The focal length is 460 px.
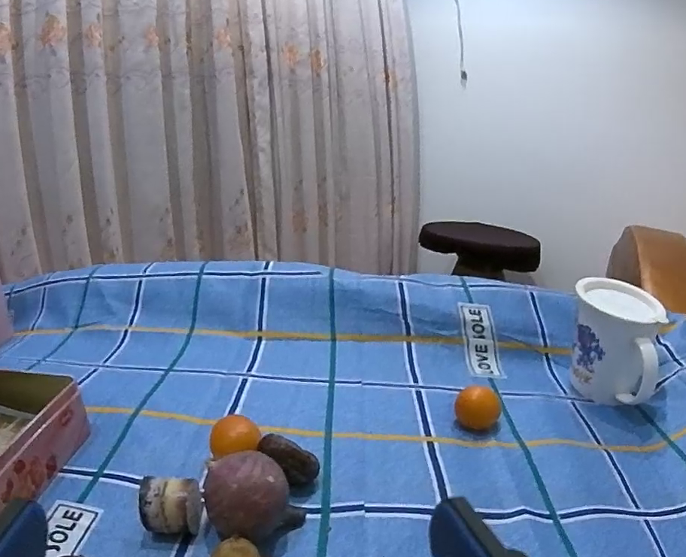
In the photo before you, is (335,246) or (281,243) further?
(335,246)

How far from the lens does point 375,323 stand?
1.574 ft

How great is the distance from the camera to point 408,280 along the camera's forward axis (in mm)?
514

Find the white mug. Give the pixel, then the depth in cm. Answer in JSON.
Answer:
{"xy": [610, 341], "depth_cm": 36.7}

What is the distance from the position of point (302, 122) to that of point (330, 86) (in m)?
0.317

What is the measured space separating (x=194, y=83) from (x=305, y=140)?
22.67 inches

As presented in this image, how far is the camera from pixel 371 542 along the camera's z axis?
0.735 ft

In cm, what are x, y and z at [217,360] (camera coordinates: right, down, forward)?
(-12.3, 7.9, 43.2)

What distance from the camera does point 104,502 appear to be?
0.232 metres

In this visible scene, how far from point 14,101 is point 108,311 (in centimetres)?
82.9

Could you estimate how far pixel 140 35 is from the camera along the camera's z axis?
1188 millimetres

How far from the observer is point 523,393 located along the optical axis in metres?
0.399

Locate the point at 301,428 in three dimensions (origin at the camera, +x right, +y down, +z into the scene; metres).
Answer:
(-0.030, 0.112, 0.330)

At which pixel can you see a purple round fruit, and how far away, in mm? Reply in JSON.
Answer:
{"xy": [245, 496], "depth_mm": 206}

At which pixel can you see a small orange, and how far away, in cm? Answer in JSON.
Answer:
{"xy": [478, 407], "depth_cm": 33.6}

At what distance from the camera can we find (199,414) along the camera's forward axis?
337mm

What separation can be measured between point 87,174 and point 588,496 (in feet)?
4.344

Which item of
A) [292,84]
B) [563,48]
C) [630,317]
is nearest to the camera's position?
[630,317]

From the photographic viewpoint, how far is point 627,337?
1.163 feet

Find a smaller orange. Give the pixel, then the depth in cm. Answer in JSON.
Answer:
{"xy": [235, 437], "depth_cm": 27.6}

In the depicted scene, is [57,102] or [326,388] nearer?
[326,388]

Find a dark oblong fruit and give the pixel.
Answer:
[288,458]
